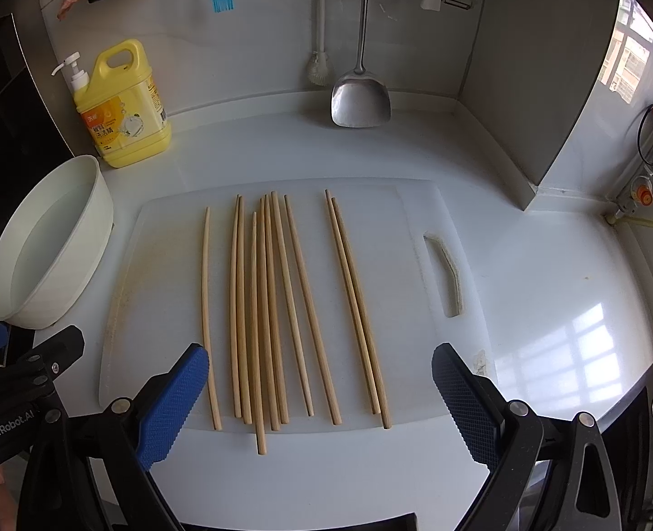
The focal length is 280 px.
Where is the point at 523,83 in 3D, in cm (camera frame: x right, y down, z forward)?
(29.9, -27.9, 27.6)

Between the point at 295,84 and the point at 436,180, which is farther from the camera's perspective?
the point at 295,84

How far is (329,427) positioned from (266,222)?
20.8 cm

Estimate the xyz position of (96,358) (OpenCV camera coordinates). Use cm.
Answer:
(-25.8, 10.1, 22.2)

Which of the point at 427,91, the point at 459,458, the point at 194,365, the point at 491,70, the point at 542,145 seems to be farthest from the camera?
the point at 427,91

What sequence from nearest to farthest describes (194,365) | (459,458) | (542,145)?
1. (194,365)
2. (459,458)
3. (542,145)

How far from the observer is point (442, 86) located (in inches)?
16.91

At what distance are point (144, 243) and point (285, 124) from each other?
0.959 ft

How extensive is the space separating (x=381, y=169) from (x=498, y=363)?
0.920 feet

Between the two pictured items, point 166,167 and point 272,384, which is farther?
point 166,167

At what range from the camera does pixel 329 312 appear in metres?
0.247

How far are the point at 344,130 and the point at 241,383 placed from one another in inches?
15.27

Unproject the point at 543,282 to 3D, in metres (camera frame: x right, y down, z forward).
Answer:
(0.277, 0.019, 0.278)

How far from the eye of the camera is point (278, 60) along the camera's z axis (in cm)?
37.1

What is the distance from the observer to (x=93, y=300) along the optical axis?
258mm

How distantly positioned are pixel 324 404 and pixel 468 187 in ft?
1.118

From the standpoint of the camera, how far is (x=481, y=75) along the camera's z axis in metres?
0.364

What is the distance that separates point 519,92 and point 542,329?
1.141ft

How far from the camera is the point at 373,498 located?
16.4cm

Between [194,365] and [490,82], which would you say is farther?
[490,82]

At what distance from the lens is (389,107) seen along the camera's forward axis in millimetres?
388

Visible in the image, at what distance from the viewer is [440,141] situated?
1.358 feet

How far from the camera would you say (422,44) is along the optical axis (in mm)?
357
